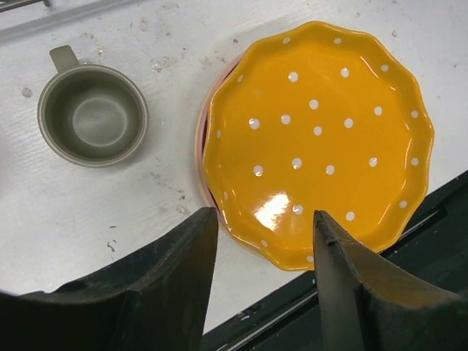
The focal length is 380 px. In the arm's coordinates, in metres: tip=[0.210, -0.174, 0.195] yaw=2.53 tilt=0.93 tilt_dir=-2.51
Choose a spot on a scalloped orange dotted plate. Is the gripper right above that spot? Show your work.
Scalloped orange dotted plate: at (319, 140)
Spot straight below the gripper: (187, 188)
Offset right in the image: about 0.098 m
Offset up in the image: about 0.041 m
Image right, in the arm's axes = (cos(yaw), sin(yaw)) = (cos(2.53), sin(2.53)) = (-0.819, 0.574)
Image up, in the arm's axes = (-sin(yaw), cos(yaw)) = (-0.574, -0.819)
Move = offset right * image right + offset up * image up = 0.098 * (-0.819, 0.574) + 0.041 * (-0.574, -0.819) = (-0.104, 0.023) m
New position = tip + move = (0.210, -0.174) + (-0.104, 0.023) = (0.106, -0.151) m
Distance to move = sqrt((-0.104)^2 + 0.023^2) = 0.107 m
Lined up (within 0.02 m)? 0.107 >= 0.02, so no
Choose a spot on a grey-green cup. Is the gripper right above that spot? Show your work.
Grey-green cup: at (92, 109)
Spot straight below the gripper: (187, 188)
Offset right in the image: about -0.072 m
Offset up in the image: about 0.061 m
Image right, in the arm's axes = (cos(yaw), sin(yaw)) = (cos(2.53), sin(2.53)) = (-0.819, 0.574)
Image up, in the arm's axes = (-sin(yaw), cos(yaw)) = (-0.574, -0.819)
Move = offset right * image right + offset up * image up = -0.072 * (-0.819, 0.574) + 0.061 * (-0.574, -0.819) = (0.024, -0.091) m
New position = tip + move = (0.210, -0.174) + (0.024, -0.091) = (0.234, -0.265) m
Distance to move = sqrt(0.024^2 + (-0.091)^2) = 0.094 m
Lined up (within 0.02 m)? 0.094 >= 0.02, so no
